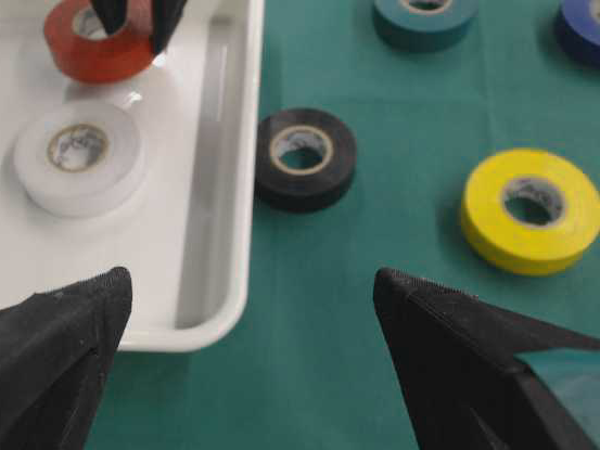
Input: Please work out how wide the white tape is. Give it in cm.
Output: It's about 7.5 centimetres across.
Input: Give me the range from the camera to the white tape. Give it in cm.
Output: The camera is 43.0 centimetres from the white tape.
